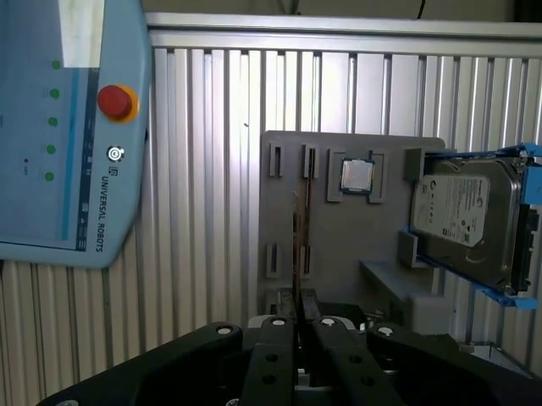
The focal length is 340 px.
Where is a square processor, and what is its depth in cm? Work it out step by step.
Pixel: (356, 175)
Opposite edges: (355, 193), (358, 159)
Span in the image = sqrt((358 - 355)^2 + (193 - 159)^2) = 34 px
True span: about 3.7 cm
Distance from the camera = focal length * true span / span in the image = 340 * 3.7 / 34 = 37.0 cm
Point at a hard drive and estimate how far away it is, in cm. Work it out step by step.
Pixel: (472, 226)
Opposite edges: (469, 278), (479, 157)
Span in the image = sqrt((479 - 469)^2 + (278 - 157)^2) = 121 px
True span: about 10.1 cm
Distance from the camera = focal length * true span / span in the image = 340 * 10.1 / 121 = 28.4 cm
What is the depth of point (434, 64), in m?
0.37
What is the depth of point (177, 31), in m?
0.36
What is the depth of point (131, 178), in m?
0.34
